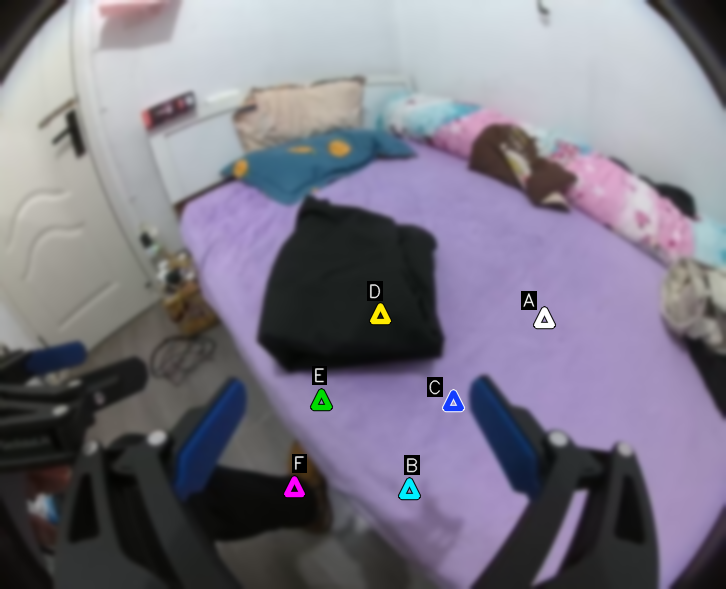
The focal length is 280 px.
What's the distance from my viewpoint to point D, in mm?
~336 mm
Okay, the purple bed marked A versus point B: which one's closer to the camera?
point B
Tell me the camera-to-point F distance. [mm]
~492 mm
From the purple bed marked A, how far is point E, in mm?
~386 mm
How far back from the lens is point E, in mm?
~366 mm
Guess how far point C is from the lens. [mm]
~334 mm
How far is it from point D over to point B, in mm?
~213 mm
